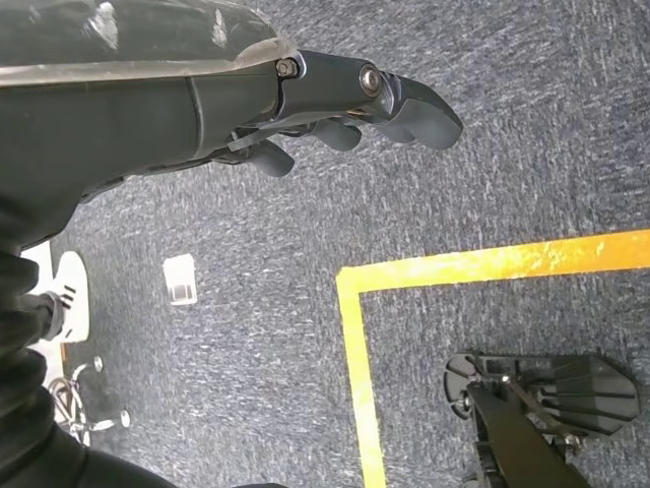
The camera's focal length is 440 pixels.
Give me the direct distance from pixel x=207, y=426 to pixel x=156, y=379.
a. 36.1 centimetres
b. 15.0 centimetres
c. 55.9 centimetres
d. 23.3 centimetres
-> d.
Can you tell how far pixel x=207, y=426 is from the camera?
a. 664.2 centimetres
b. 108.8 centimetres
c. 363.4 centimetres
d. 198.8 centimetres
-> b.
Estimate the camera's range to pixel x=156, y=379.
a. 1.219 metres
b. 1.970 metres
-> a.
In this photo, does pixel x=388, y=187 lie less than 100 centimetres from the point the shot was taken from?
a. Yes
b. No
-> a.
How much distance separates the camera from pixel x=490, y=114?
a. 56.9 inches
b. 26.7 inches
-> b.
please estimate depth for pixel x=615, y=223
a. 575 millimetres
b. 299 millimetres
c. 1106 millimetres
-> a.
